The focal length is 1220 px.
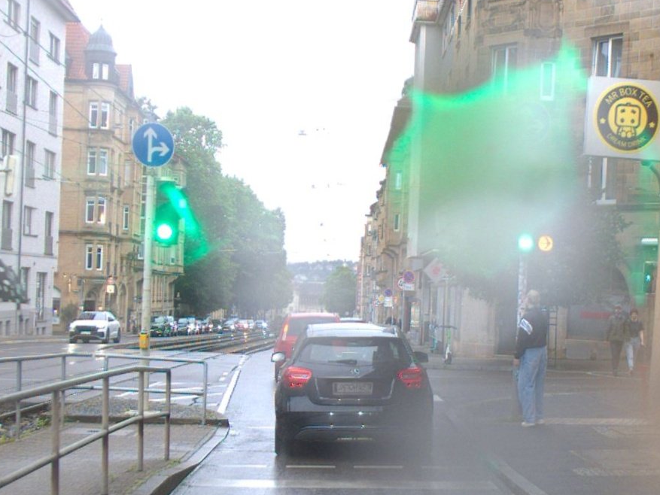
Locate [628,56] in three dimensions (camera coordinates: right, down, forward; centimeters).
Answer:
(983, -603, 4008)

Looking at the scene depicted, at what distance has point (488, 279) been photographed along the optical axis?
3682 centimetres

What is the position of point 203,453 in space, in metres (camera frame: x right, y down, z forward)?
(-1.40, 2.18, 13.46)

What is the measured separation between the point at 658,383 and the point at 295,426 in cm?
588

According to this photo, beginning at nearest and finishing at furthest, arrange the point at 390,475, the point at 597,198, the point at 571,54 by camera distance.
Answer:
the point at 390,475 → the point at 597,198 → the point at 571,54

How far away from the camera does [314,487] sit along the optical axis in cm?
1094

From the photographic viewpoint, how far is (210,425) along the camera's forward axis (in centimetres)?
1637

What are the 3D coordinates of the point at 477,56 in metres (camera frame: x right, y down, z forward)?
(5.35, -6.58, 44.26)

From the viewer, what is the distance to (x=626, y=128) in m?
16.0

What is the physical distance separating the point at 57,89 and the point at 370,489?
7014 cm

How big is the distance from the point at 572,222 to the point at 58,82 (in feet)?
163

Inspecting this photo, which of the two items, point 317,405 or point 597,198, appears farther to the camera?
point 597,198

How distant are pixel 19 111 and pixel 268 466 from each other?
59022 millimetres

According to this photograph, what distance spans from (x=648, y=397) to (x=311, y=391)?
637 centimetres

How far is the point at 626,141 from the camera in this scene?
629 inches

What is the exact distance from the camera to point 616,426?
15458mm

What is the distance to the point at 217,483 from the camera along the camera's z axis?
1108 centimetres

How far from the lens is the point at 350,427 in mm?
12699

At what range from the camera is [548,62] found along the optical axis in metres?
42.2

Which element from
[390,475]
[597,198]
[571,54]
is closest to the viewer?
[390,475]

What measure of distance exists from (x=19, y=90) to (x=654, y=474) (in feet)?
203

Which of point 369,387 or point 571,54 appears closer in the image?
point 369,387
